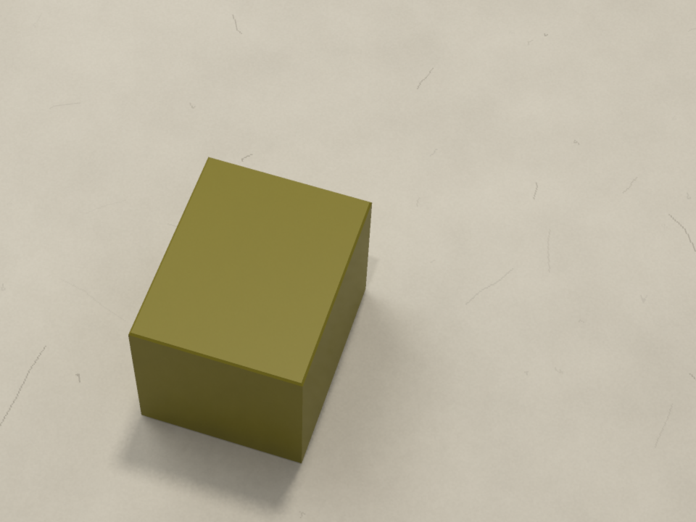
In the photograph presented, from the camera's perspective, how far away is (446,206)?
0.49 m

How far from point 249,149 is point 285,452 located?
10.3 centimetres

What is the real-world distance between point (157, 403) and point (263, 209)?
59mm

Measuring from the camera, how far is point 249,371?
0.41 m

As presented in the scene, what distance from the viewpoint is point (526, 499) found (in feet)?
1.44

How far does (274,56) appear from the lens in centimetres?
51.8

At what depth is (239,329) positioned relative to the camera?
0.41 m

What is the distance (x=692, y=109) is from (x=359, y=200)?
0.434 feet

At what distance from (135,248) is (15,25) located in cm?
9.3

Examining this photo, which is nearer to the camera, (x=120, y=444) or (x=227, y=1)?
(x=120, y=444)

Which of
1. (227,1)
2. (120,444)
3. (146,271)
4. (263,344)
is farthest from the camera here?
(227,1)

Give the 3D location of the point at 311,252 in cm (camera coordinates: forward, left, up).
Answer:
(42.7, 0.9, 0.2)

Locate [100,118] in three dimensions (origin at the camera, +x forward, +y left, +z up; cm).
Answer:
(50.3, 7.5, 4.3)

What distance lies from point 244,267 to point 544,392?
0.309ft

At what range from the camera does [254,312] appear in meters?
0.42

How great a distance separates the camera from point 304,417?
423 mm

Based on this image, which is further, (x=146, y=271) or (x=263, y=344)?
(x=146, y=271)

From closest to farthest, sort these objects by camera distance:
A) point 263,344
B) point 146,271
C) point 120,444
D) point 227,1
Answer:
point 263,344 < point 120,444 < point 146,271 < point 227,1

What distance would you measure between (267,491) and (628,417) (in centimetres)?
10.1

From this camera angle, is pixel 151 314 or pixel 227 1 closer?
pixel 151 314

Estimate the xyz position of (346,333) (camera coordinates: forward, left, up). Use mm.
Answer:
(458, 1, -20)

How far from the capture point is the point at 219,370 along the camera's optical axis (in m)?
0.41

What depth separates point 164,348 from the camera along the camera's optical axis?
41.2 centimetres
